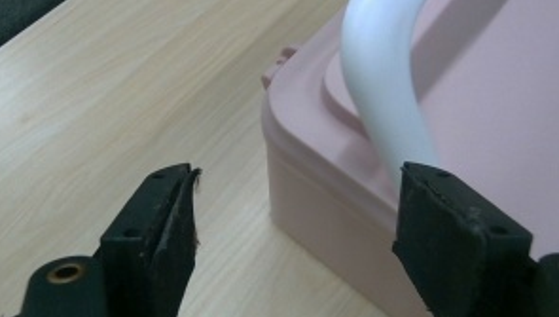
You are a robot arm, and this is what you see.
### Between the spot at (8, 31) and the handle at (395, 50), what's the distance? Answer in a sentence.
The segment joining the spot at (8, 31) and the handle at (395, 50) has a length of 1.426 m.

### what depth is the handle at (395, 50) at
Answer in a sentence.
The distance between the lens and the handle at (395, 50) is 0.119 m.

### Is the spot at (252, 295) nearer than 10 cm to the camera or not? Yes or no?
No

